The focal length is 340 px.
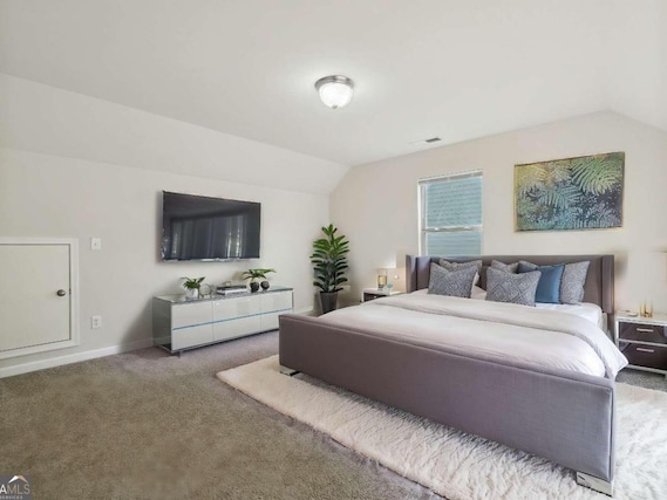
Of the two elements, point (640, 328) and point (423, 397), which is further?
point (640, 328)

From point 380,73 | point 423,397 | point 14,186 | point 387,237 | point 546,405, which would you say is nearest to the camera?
point 546,405

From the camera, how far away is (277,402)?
248 centimetres

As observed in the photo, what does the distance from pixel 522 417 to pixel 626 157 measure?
9.98ft

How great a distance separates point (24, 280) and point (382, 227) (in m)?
4.31

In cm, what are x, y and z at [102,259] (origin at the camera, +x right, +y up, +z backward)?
(-250, -10, -362)

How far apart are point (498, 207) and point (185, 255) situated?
3.90 m

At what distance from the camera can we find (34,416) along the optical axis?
7.62 ft

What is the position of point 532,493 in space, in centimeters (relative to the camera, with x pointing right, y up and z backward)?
(93, -113, -157)

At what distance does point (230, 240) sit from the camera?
15.2 ft

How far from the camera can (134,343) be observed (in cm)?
386

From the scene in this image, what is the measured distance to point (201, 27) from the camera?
2021 millimetres

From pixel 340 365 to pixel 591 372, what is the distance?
1.54 m

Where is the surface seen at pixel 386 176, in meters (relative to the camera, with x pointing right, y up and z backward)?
(0.82, 1.15, -5.24)

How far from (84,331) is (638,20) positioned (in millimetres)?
5091

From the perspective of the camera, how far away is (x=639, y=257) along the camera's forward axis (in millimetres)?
3316

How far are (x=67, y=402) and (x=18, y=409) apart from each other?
29 centimetres

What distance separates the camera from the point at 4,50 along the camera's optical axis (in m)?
2.19

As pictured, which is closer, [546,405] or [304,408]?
[546,405]

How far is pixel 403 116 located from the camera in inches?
137

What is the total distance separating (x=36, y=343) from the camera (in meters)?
3.21

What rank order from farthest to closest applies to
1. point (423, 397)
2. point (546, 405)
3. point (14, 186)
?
point (14, 186) > point (423, 397) > point (546, 405)
